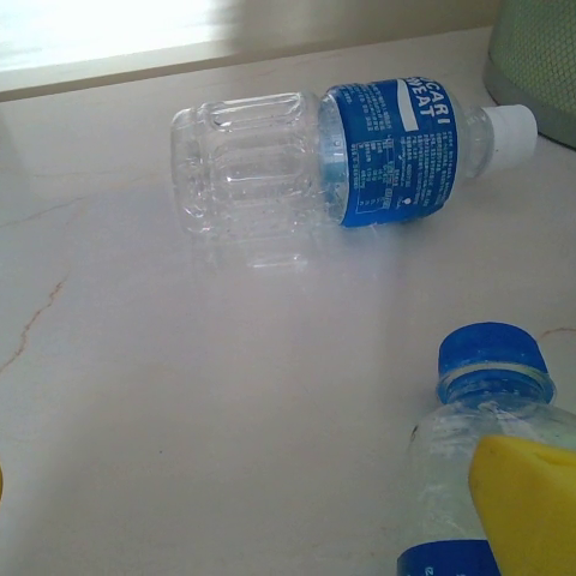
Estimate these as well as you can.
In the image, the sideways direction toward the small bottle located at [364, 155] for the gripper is right.
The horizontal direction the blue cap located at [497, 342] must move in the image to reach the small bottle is left.
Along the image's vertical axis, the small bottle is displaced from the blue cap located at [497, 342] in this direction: up.
